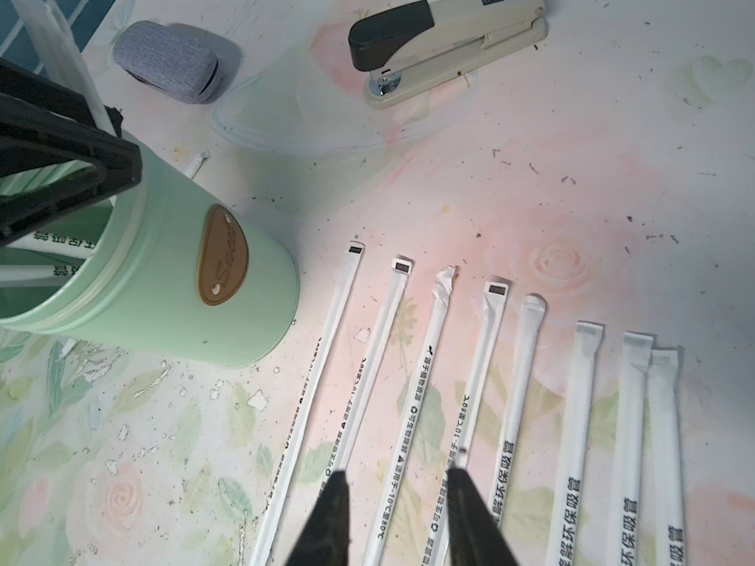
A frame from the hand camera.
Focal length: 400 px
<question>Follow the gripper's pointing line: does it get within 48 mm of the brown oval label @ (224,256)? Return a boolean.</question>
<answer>false</answer>
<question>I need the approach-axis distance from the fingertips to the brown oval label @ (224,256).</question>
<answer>153 mm</answer>
